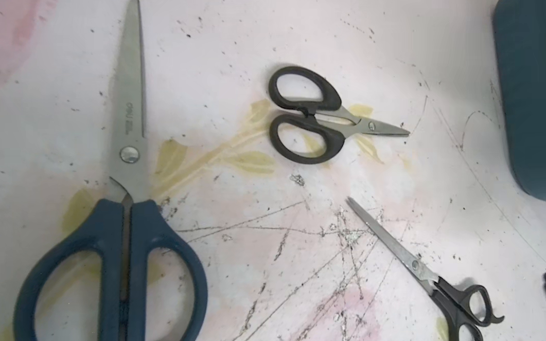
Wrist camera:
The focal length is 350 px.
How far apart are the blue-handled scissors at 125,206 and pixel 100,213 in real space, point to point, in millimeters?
11 millimeters.
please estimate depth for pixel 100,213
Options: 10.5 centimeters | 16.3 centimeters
16.3 centimeters
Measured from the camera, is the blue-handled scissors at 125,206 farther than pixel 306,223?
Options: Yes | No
No
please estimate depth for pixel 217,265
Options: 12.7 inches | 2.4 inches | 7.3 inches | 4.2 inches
7.3 inches
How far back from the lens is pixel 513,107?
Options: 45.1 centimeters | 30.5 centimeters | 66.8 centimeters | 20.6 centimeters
30.5 centimeters
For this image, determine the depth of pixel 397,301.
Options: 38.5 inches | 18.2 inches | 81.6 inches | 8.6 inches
8.6 inches
